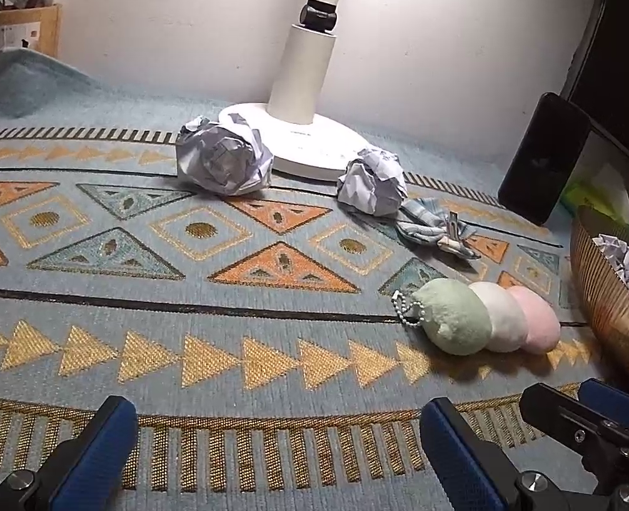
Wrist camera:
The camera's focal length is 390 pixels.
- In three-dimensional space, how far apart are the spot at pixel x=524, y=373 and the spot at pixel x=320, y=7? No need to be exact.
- 339 mm
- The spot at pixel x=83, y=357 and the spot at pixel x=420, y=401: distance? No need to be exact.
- 150 mm
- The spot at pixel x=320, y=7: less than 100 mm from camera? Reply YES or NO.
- NO
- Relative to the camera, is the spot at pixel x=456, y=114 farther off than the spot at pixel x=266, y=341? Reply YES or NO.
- YES
